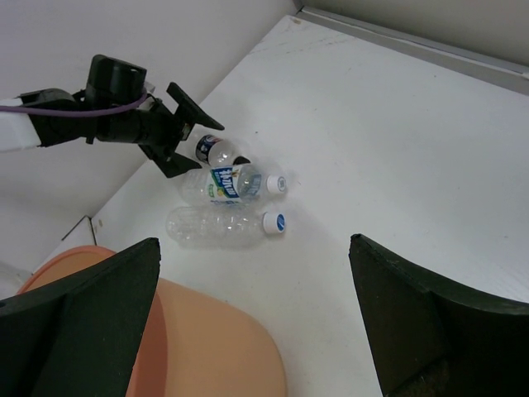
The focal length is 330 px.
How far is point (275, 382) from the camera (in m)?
0.368
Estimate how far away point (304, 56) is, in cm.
65.7
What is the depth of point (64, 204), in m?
0.785
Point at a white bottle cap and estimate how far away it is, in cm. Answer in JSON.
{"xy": [273, 219], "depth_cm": 46.7}
